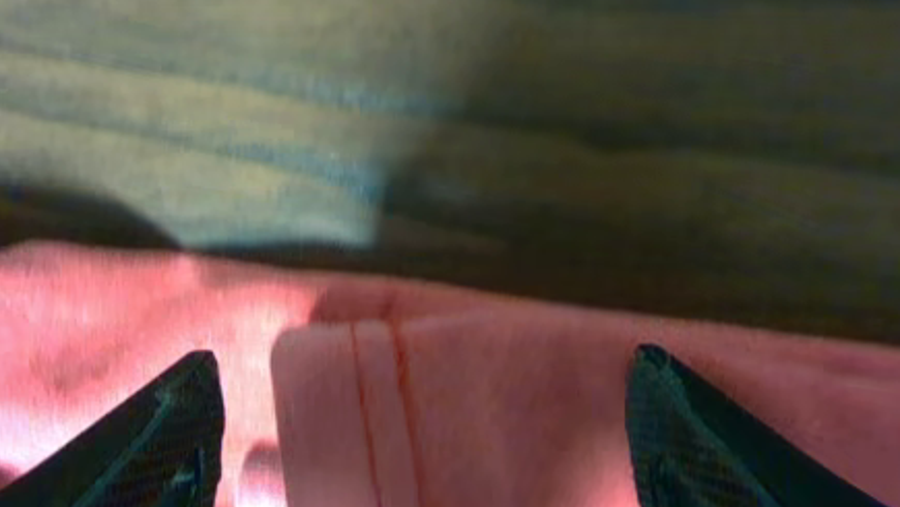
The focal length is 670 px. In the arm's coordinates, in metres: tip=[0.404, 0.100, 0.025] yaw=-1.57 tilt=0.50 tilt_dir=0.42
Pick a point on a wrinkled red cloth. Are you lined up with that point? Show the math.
Wrinkled red cloth: at (423, 398)
Going straight down, the gripper lands at: (449, 359)
Error right in the picture ≈ -0.005 m
Error up in the picture ≈ -0.006 m
Picture right, in the arm's axes = (cos(yaw), sin(yaw)) = (cos(-1.57), sin(-1.57)) = (0.001, -1.000)
Picture up, in the arm's axes = (-sin(yaw), cos(yaw)) = (1.000, 0.001)
Move = error right × picture right + error up × picture up = -0.005 × (0.001, -1.000) + (-0.006) × (1.000, 0.001) = (-0.006, 0.005) m
Target = tip + move = (0.404, 0.100) + (-0.006, 0.005) = (0.398, 0.105) m
Length of the move = √((-0.006)² + 0.005²) = 0.008 m
Lined up (within 0.02 m)? 0.008 < 0.02, so yes
